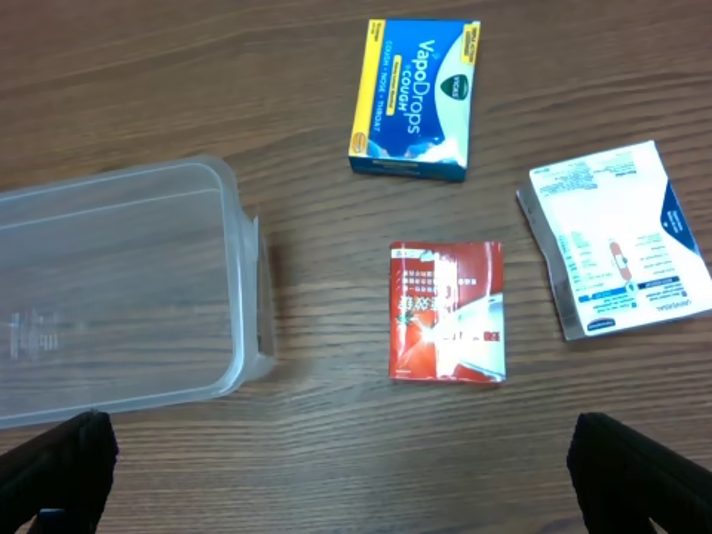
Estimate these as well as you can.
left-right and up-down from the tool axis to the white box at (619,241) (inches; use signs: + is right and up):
(6.6, -1.3)
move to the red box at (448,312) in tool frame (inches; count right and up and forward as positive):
(2.7, -3.1, 7.4)
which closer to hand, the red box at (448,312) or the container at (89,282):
red box
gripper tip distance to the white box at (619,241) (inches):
10.2
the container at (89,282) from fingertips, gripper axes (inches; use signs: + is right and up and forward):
(-7.6, -3.8, 10.2)
